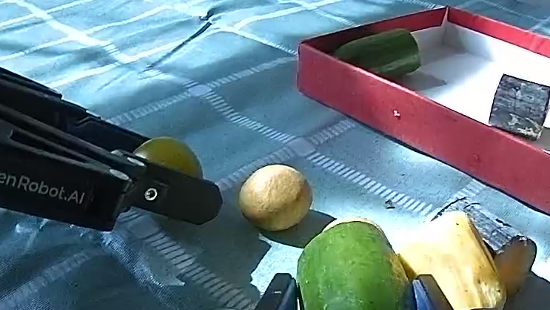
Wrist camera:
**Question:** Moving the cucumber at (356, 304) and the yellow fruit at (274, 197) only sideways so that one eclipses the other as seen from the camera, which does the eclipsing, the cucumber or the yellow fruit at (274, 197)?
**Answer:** the cucumber

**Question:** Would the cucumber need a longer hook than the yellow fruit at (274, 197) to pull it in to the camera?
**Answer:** no

